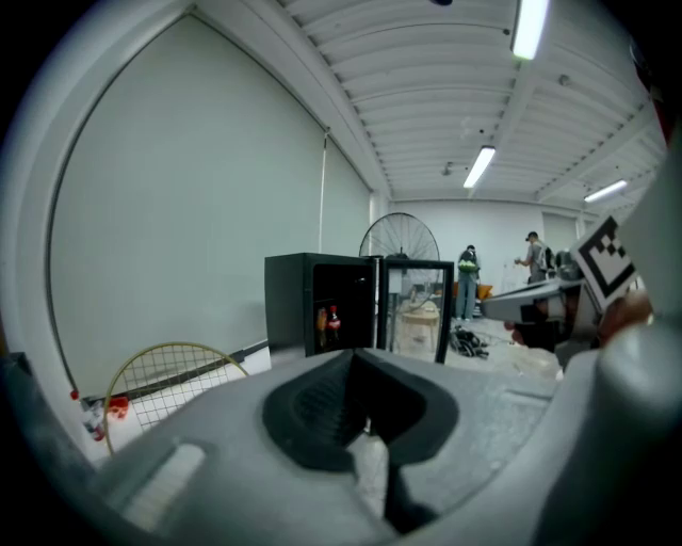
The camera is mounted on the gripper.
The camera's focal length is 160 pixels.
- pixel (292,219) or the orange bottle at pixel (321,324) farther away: Pixel (292,219).
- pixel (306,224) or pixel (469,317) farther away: Pixel (469,317).
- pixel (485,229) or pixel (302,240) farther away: Pixel (485,229).
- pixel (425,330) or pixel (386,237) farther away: Pixel (386,237).
